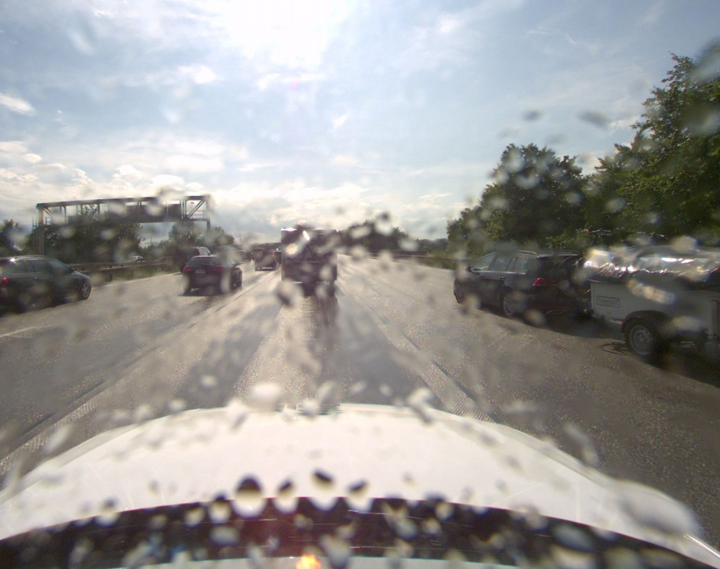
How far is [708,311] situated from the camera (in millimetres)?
5303

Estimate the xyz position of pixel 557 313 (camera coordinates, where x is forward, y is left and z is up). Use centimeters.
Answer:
(804, -342, -47)

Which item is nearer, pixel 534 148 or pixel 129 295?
pixel 129 295

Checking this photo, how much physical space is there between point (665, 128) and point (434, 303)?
13797 millimetres

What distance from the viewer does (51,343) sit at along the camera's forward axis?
6.42 metres

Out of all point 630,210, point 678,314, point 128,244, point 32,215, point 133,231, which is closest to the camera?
point 678,314

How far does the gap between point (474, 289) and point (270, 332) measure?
5.83m

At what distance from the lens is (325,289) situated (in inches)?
620

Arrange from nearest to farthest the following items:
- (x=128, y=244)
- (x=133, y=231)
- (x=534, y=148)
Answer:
(x=534, y=148) < (x=133, y=231) < (x=128, y=244)

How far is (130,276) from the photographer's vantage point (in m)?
22.9

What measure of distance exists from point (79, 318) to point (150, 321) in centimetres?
214

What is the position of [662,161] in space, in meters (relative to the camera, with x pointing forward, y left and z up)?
(20.06, -13.18, 5.47)

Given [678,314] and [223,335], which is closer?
[678,314]

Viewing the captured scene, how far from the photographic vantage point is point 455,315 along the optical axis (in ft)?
31.4

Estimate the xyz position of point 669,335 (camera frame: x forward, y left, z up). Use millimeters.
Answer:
(5655, -3648, -575)

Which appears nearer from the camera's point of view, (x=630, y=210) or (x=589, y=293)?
(x=589, y=293)

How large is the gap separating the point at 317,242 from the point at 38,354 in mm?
10599

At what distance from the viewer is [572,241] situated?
921 inches

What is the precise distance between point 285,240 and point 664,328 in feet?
39.2

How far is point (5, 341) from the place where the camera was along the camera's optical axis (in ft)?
21.6

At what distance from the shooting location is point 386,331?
7677 millimetres

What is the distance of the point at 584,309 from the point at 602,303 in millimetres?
793

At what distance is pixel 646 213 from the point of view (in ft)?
58.9
